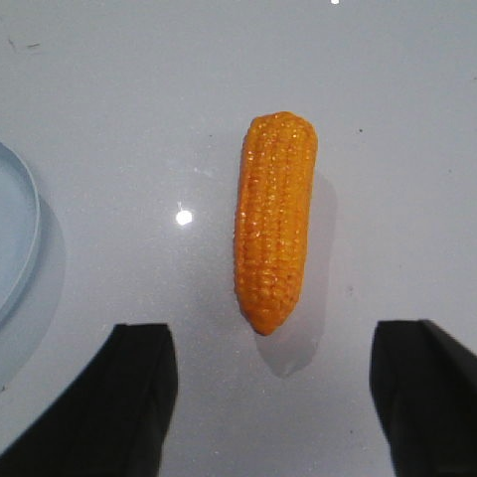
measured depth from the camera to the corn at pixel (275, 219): 26.4 centimeters
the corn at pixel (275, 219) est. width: 4.2 centimeters
